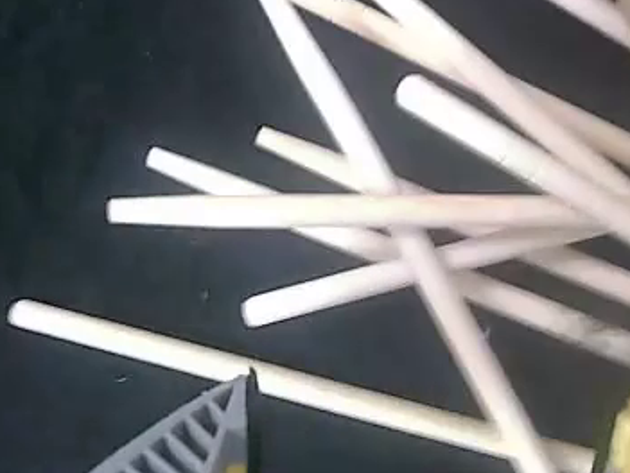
<question>Judging from the image, how far is the point at (582, 384) from the point at (275, 407)?
A. 64 mm
B. 110 mm</question>
<answer>A</answer>
<question>How far do you reckon the point at (205, 246) is from the point at (465, 49)?
A. 14 mm
B. 67 mm
C. 7 mm
D. 31 mm</question>
<answer>B</answer>
<question>How far off is the point at (465, 49) from whoever took this picture?
A. 74 mm
B. 340 mm
C. 158 mm</question>
<answer>C</answer>
<question>How far off is the point at (275, 407) from whoever took this picture?
A. 172 mm
B. 609 mm
C. 400 mm
D. 263 mm</question>
<answer>A</answer>
<question>Camera distance of the point at (582, 384)?
A. 163 mm
B. 105 mm
C. 255 mm</question>
<answer>A</answer>
<question>Where along the depth axis is the point at (553, 33), counting from the camera?
A. 733 mm
B. 350 mm
C. 167 mm
D. 80 mm</question>
<answer>C</answer>
<question>Length of the straight line joining the point at (553, 33) and the point at (79, 206)?
A. 153 mm
B. 106 mm</question>
<answer>B</answer>
